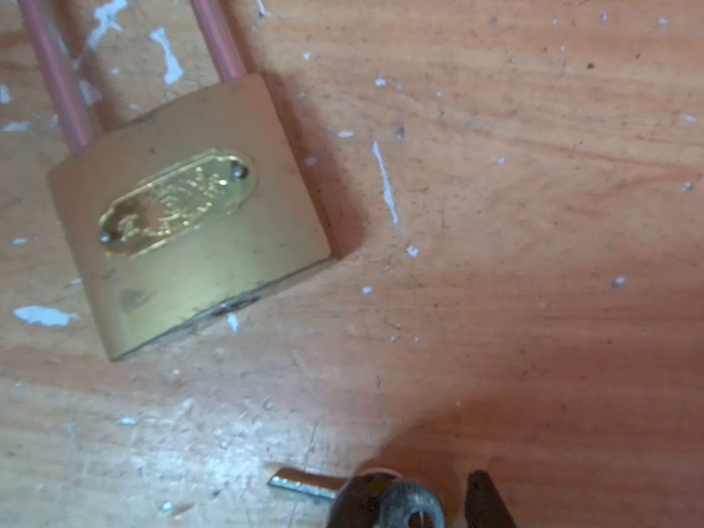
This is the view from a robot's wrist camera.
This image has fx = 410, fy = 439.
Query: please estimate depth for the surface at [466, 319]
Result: Roughly 10cm.
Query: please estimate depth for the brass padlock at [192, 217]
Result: Roughly 10cm.
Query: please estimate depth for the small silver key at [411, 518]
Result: Roughly 10cm.
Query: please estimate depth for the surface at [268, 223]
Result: Roughly 10cm.
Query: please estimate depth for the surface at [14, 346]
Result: Roughly 13cm.
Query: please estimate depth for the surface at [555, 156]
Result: Roughly 10cm.
